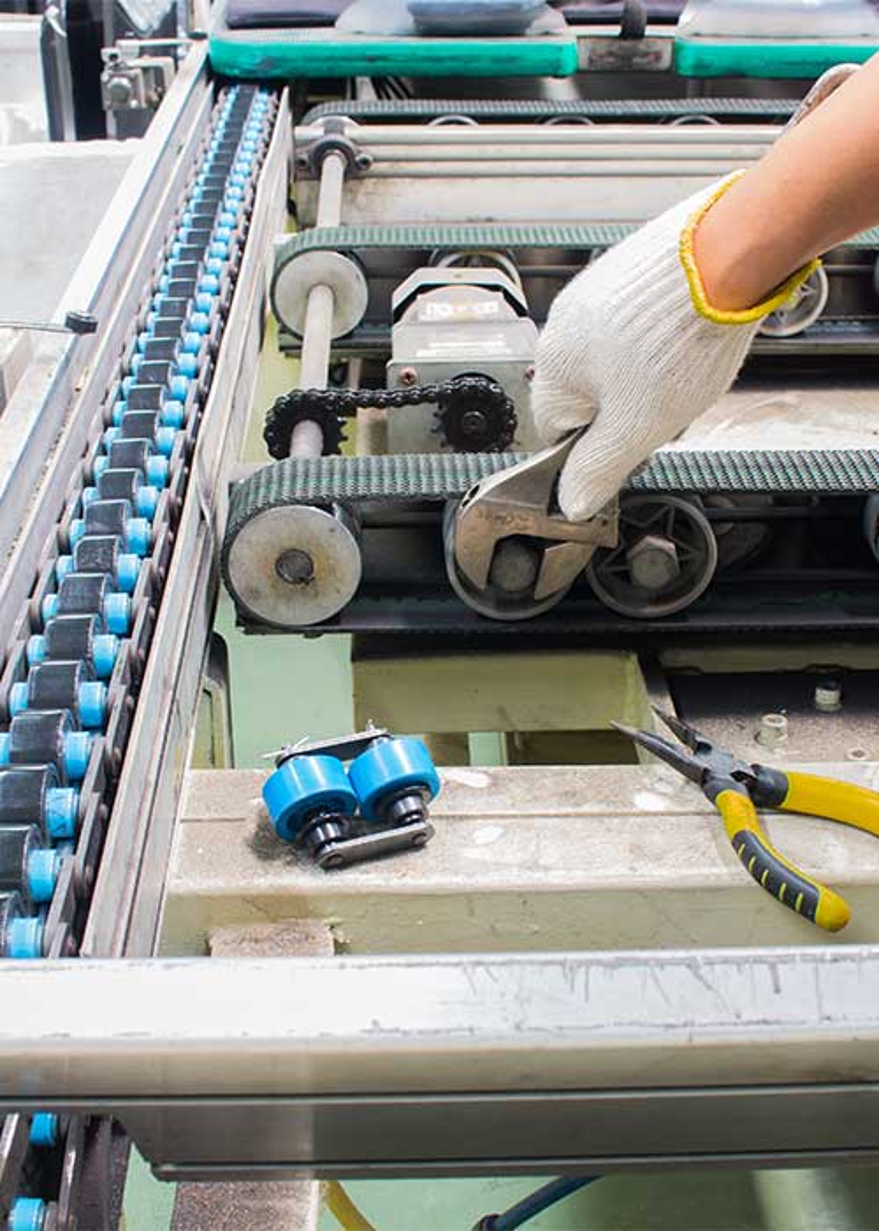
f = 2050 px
From the viewpoint of this photo, the conveyor belt at 552,109 is 1.81 meters away.
Judging by eye, the spot at 355,58 is 1.84 meters from the camera.
The white knit work glove at 637,352 sits 0.93 meters from the camera.
The depth of the metal roller shaft at 319,315 is 1.37 meters.
The straight-line distance between the white knit work glove at 637,352 and the conveyor belt at 552,109 is 0.94 meters.
Measured in 3D, the distance from the black drive chain at 452,400 to the metal roller shaft at 319,315 is 0.18 meters.
When the black drive chain at 452,400 and the spot at 438,50 are compared by distance to the camera, the closer is the black drive chain at 452,400.
The distance from the spot at 621,582 to the spot at 357,167 is 0.63 meters.
